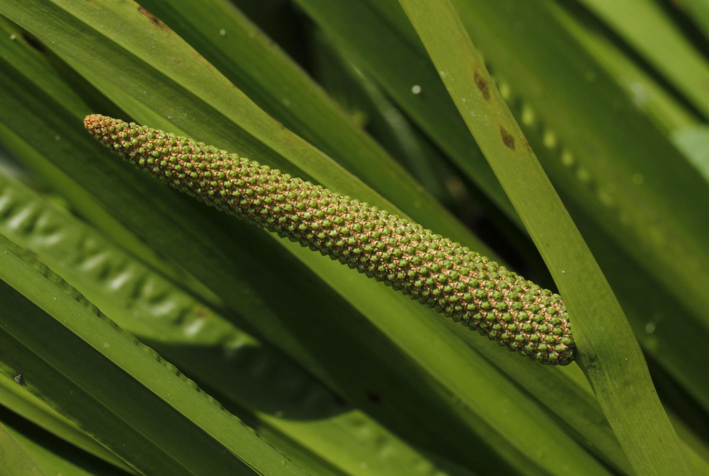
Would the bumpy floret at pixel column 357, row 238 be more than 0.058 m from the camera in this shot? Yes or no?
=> yes
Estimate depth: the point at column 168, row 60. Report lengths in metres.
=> 0.13 m
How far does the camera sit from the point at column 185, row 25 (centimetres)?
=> 14 cm
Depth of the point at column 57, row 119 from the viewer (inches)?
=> 6 in
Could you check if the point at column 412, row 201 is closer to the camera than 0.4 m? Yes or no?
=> yes
